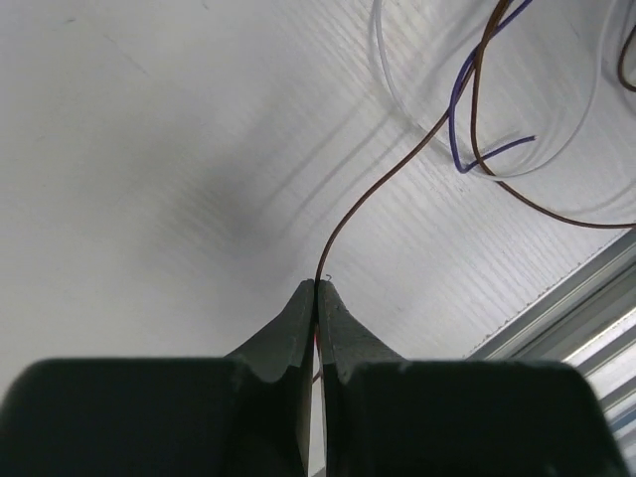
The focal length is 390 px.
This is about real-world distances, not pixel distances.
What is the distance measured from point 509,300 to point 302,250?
0.103 metres

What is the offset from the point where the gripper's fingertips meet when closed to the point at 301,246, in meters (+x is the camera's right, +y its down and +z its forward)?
(0.000, -0.018, 0.022)

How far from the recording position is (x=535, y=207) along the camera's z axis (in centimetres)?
16.4

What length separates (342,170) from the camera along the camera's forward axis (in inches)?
6.23

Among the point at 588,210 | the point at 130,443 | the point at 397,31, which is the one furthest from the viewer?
the point at 588,210

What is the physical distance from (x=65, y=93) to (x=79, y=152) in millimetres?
22

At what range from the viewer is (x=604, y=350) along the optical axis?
0.634ft

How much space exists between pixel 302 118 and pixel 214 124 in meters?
0.035

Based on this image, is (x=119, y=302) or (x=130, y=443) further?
(x=119, y=302)

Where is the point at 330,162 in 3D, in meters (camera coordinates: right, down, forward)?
(0.010, -0.035, 0.157)

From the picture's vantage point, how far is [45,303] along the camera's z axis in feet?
0.596

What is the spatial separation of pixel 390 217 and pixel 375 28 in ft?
0.239

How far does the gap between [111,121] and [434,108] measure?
0.126m

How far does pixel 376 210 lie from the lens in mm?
165

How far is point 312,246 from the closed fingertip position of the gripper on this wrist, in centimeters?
2.9

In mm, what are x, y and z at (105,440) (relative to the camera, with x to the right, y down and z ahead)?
(-15, 14, 29)

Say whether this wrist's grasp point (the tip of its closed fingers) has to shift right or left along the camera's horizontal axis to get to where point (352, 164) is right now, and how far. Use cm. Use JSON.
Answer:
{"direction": "right", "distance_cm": 2.0}

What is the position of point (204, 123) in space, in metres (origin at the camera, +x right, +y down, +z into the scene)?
(-0.040, -0.049, 0.151)

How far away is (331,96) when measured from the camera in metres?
0.147

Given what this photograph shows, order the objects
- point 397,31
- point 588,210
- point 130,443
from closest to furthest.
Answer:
1. point 130,443
2. point 397,31
3. point 588,210

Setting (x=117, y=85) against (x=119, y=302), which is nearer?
(x=117, y=85)

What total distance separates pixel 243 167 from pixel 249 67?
38 mm

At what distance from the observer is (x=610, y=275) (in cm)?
17.8

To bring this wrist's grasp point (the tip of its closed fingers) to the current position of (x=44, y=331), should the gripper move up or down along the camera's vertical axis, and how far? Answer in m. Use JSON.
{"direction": "down", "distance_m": 0.022}

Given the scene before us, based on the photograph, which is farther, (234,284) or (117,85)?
(234,284)

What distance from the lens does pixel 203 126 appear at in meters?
0.152

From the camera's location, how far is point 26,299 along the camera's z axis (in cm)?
18.1
